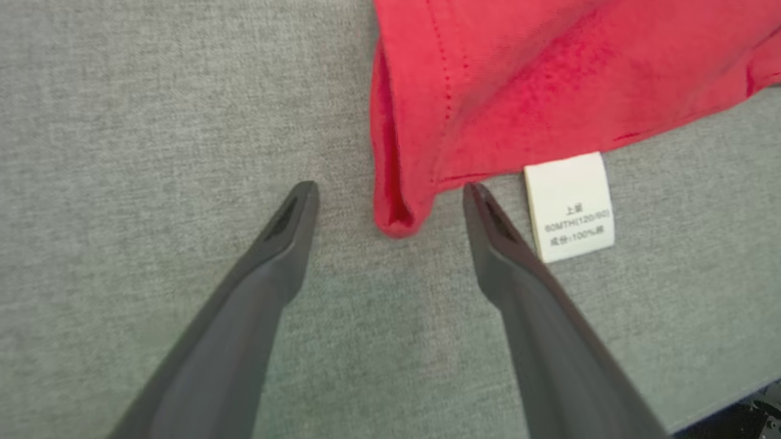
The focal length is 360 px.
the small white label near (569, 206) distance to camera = 11.6 centimeters
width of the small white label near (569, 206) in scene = 2.8 centimeters
